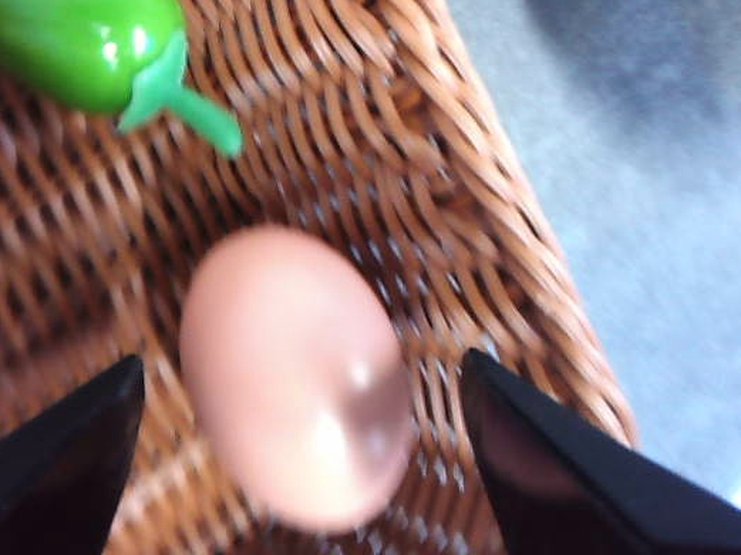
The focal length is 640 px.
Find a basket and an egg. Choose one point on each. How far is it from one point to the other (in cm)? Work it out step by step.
Basket: at (24, 242), depth ~ 13.7 cm
Egg: at (296, 377), depth ~ 12.0 cm
Offset across the image ~ 6.3 cm
Depth offset = 13.7 - 12.0 = 1.7 cm
Distance = sqrt(offset across the image**2 + depth offset**2) = sqrt(6.3**2 + 1.7**2) = 6.5 cm
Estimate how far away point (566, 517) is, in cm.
8.5
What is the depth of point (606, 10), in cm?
22.0
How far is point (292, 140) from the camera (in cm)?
14.1
